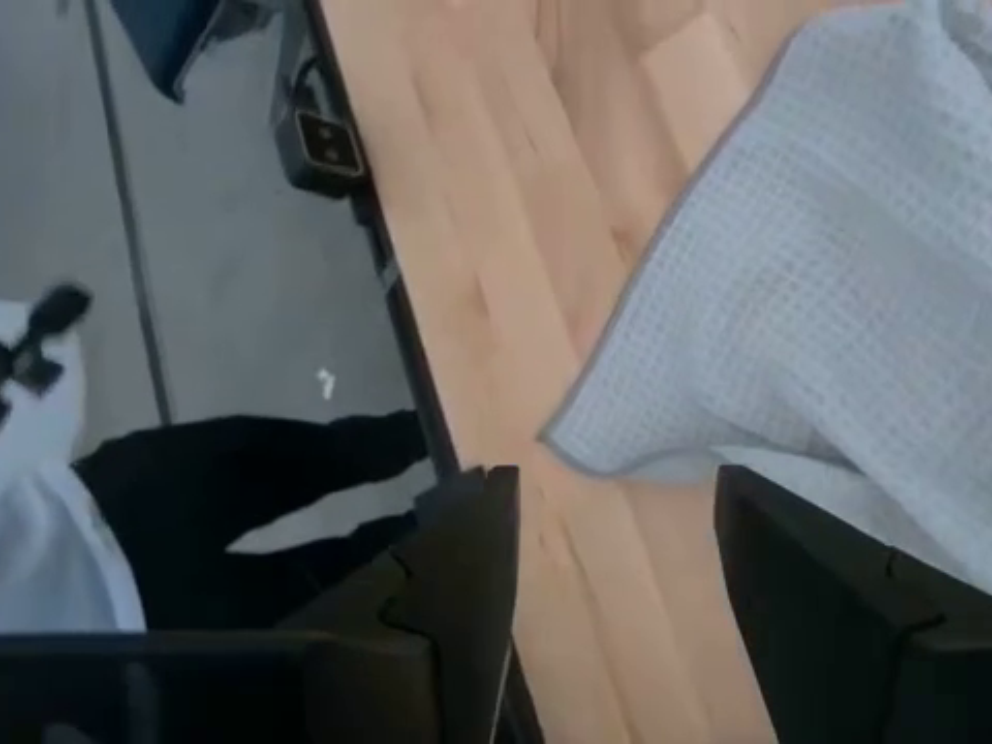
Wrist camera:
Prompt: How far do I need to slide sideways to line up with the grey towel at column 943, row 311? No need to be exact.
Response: 5 inches to the right

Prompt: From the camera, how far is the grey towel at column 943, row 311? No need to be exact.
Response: 10 inches

